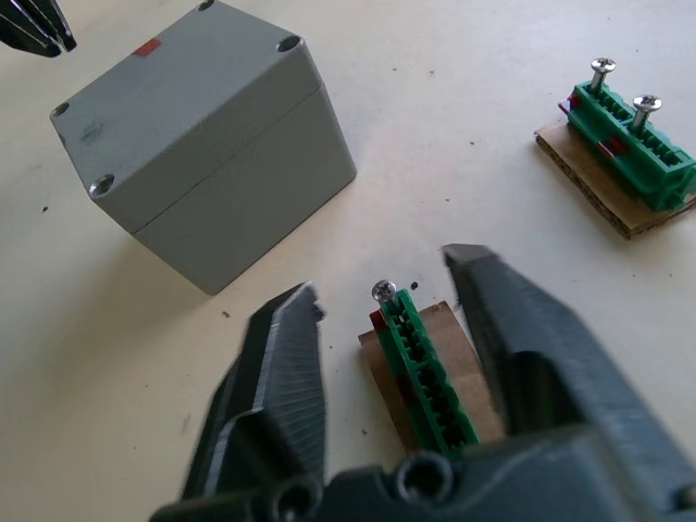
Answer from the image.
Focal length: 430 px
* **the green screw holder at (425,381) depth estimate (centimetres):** 10.1
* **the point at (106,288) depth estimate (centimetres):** 17.5
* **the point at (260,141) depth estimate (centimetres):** 13.4
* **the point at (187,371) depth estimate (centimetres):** 14.8
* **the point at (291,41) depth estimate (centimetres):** 13.0
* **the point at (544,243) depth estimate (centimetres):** 13.0
